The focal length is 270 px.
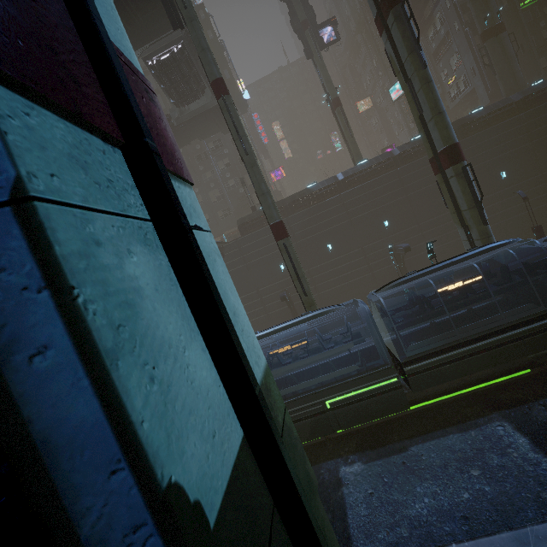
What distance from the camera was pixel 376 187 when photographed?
28.0 m

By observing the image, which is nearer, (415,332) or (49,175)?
(49,175)

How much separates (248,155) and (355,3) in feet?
200

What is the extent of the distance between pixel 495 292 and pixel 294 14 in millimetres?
35847

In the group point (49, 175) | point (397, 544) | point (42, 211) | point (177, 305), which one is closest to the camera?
point (42, 211)

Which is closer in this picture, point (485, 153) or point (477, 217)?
point (477, 217)

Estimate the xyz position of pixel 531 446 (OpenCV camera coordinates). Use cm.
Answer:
(876, 588, 930)

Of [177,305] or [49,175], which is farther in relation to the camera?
[177,305]

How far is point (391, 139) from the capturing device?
206 feet

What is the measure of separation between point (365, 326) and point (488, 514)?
51.1 feet

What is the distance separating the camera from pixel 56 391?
93 centimetres

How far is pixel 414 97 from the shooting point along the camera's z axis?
1582 cm

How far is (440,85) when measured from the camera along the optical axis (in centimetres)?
4197

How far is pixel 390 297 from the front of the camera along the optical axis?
2867 centimetres

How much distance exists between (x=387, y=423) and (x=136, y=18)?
3185cm

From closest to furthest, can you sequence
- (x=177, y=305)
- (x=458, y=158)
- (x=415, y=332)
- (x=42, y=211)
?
(x=42, y=211) → (x=177, y=305) → (x=415, y=332) → (x=458, y=158)

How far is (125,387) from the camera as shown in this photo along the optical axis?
1033 mm

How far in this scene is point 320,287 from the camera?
29.3 m

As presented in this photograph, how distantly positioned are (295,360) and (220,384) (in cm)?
1270

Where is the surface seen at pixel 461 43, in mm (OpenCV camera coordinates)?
(24268, -29661, 35219)

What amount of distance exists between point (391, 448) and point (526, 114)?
3255cm

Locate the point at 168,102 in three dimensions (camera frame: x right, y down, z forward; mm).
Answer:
(-15408, -25093, 40250)

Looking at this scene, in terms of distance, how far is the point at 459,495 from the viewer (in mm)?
8742
